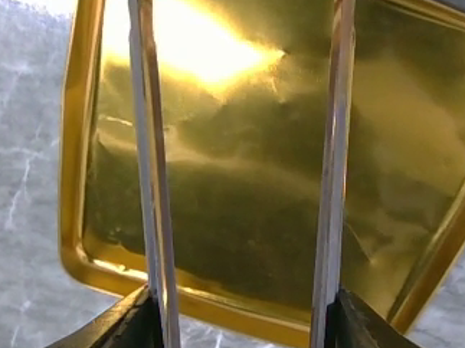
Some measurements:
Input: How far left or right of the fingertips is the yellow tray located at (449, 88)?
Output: Right 77 millimeters
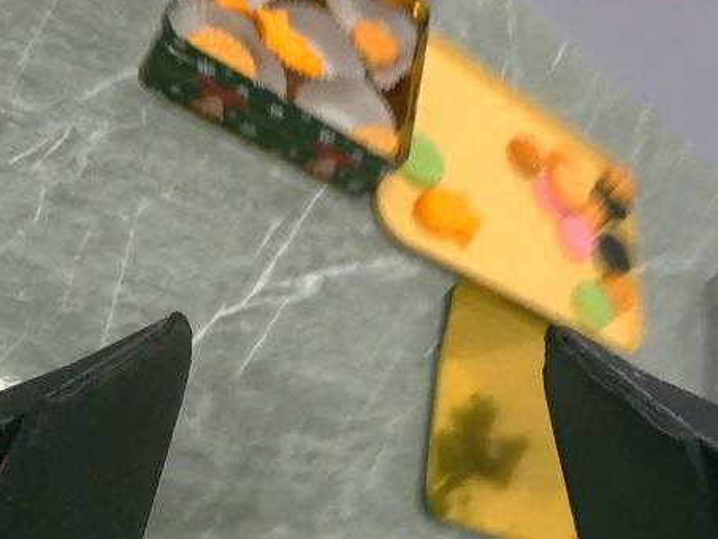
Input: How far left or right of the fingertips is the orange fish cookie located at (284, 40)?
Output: Left 70 millimeters
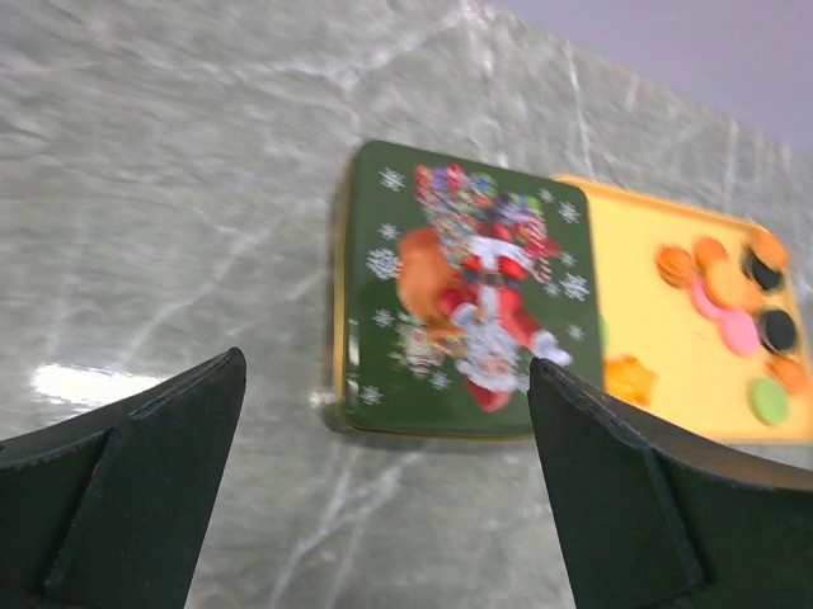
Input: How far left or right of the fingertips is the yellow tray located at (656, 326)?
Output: Right 223 millimeters
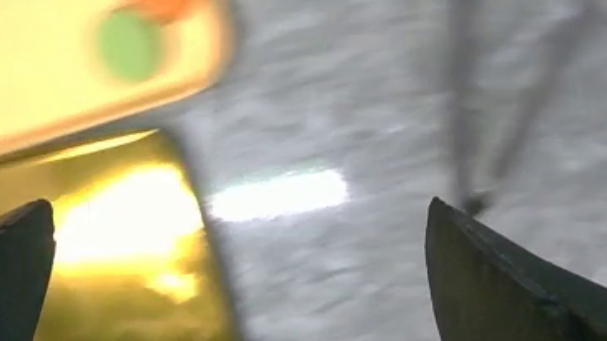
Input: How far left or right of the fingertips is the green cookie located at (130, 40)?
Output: Left 69 millimeters
